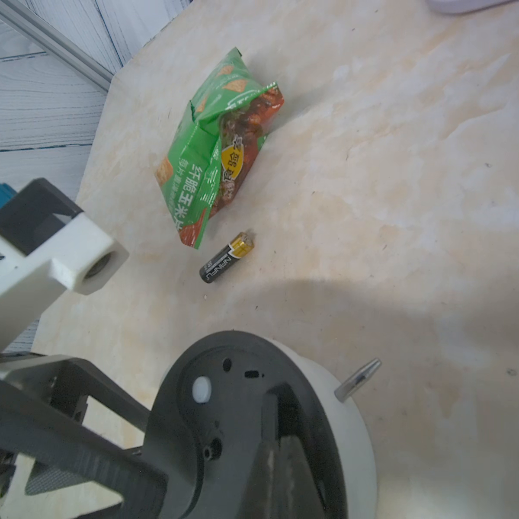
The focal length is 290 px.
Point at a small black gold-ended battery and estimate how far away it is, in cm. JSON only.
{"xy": [241, 245], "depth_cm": 20.9}
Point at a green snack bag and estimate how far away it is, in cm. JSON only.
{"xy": [232, 109], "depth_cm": 18.0}
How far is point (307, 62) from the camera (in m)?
0.23
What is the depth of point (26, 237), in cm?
12.6
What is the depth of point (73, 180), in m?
0.59
